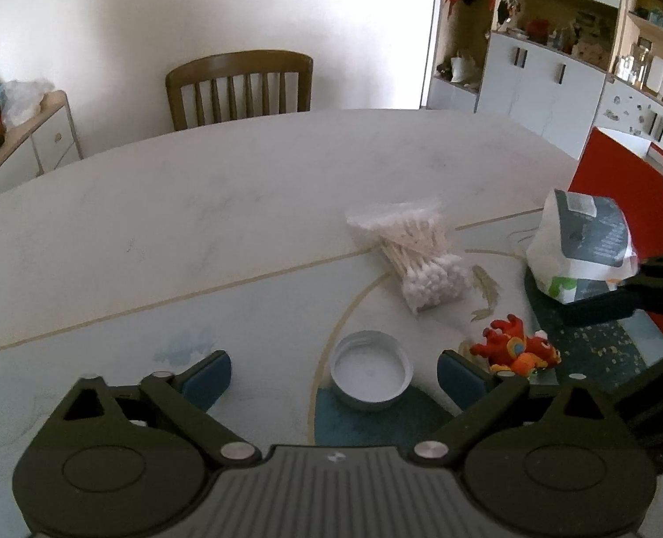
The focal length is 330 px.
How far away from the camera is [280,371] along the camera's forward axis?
0.518 feet

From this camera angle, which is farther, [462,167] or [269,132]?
[269,132]

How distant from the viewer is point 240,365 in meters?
0.159

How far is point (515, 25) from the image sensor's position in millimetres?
1709

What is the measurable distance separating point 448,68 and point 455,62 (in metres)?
0.115

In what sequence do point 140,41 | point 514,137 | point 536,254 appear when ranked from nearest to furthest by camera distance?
point 536,254 < point 514,137 < point 140,41

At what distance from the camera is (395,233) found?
0.702ft

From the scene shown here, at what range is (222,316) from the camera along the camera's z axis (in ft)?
0.591

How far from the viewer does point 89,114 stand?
2.415 feet

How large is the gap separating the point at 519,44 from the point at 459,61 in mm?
726

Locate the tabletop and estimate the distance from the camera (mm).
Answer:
[206,211], 252 mm

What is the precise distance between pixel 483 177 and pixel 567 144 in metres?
1.956

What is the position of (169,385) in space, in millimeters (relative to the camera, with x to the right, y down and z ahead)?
(-51, 37, 90)

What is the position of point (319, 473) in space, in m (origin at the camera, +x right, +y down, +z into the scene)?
(-0.002, 0.036, 0.050)

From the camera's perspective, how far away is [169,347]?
0.162 meters

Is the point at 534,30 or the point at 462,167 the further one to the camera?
the point at 534,30

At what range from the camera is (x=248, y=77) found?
2.887 feet

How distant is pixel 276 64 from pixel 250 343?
0.952 m
